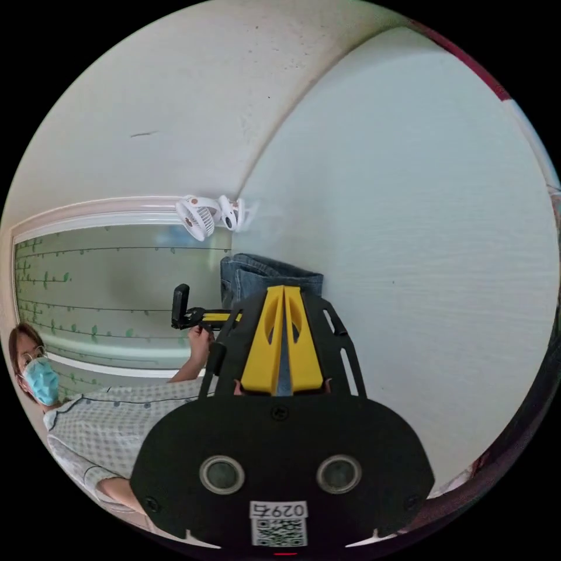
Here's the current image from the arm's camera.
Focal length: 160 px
Less than 140 mm between the lens and the surface at (297, 376)?
yep
Guess how far the surface at (319, 335) is from the lens. (Unit: millimeters) Digits only.
78
What distance is the surface at (334, 356) from the camera at? (Unit: millimeters) Digits only.
68
